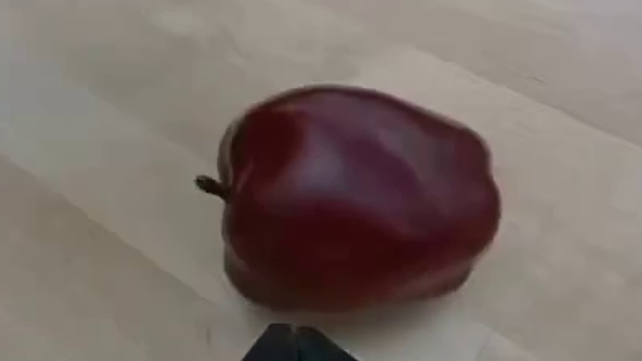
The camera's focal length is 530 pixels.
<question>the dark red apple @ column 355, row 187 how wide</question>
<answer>around 8.2 cm</answer>
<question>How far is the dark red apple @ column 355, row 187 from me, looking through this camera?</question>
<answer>around 14.9 cm</answer>
